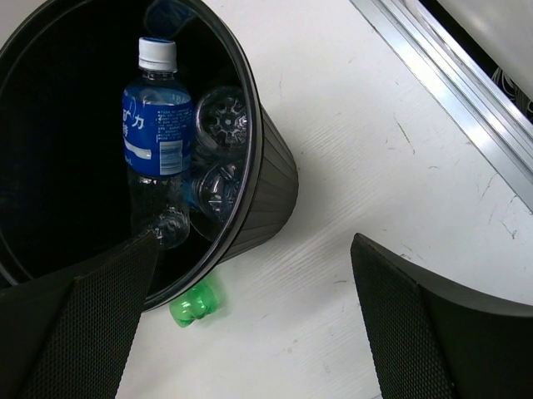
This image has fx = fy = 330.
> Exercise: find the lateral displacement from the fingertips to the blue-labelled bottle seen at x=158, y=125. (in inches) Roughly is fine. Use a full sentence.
Compared with the fingertips, the blue-labelled bottle seen at x=158, y=125 sits off to the side by 3 in left.
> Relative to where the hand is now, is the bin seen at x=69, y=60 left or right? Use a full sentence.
The lateral correction needed for the bin seen at x=69, y=60 is to the left.
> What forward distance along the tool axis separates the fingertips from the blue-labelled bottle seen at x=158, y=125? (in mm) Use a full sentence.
Along the gripper's pointing direction, the blue-labelled bottle seen at x=158, y=125 lies ahead of the fingertips by 147 mm.
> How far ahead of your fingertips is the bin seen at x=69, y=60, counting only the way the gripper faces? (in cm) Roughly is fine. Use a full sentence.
For the fingertips to be even with the bin seen at x=69, y=60, the arm must advance 19 cm.
